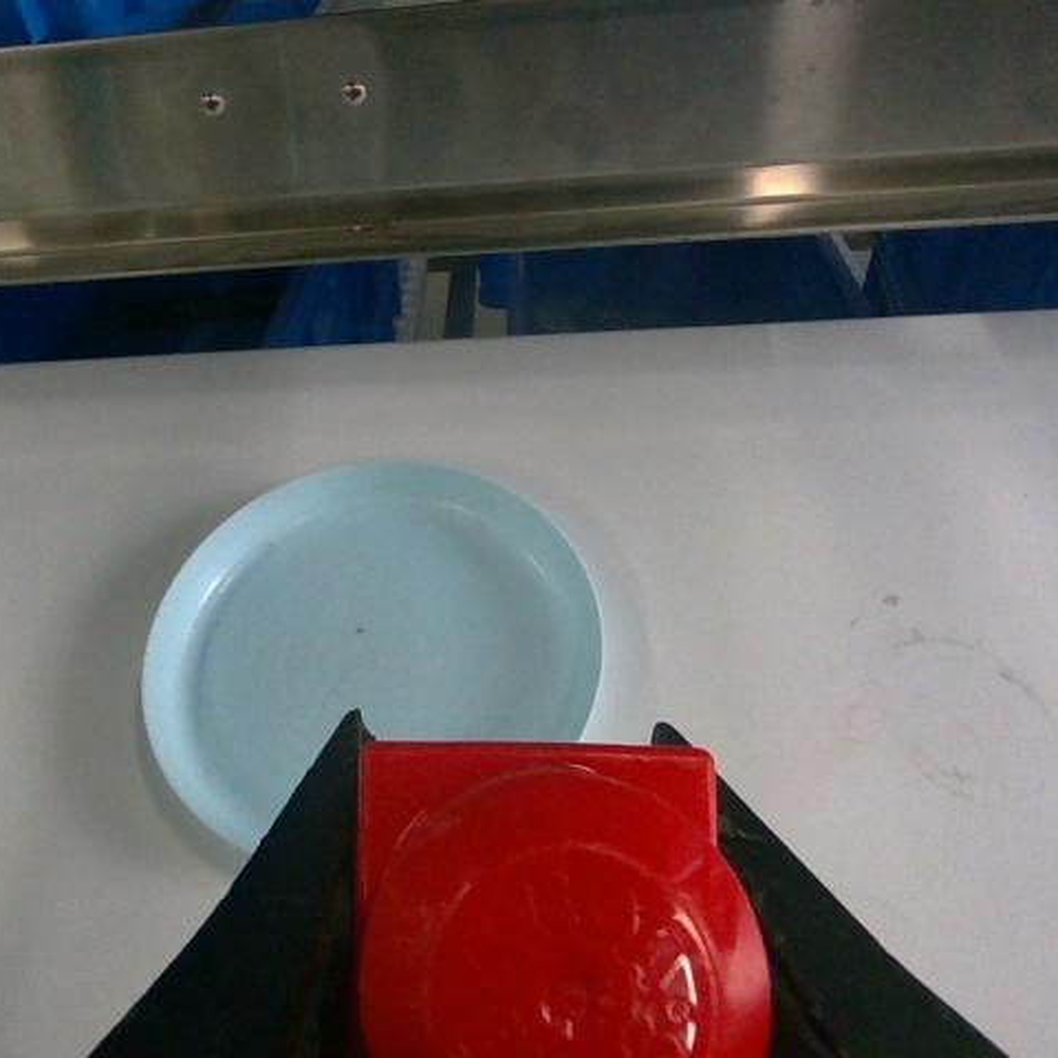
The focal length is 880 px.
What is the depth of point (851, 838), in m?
0.302
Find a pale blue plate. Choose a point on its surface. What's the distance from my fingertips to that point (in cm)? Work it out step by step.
Where the fingertips would meet: pixel (501, 746), depth ≈ 10.1 cm
Pale blue plate: pixel (366, 640), depth ≈ 36.3 cm
Ahead = object depth - fingertip depth = 36.3 - 10.1 = 26.2 cm
Right of the fingertips ≈ -3.2 cm
Down from the fingertips ≈ 1.6 cm
Distance = sqrt(ahead^2 + right^2 + down^2) = sqrt(26.2^2 + (-3.2)^2 + 1.6^2) = 26.4 cm
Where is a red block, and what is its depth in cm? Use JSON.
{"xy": [554, 904], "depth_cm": 6.1}
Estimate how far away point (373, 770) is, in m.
0.075
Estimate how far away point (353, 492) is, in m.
0.399
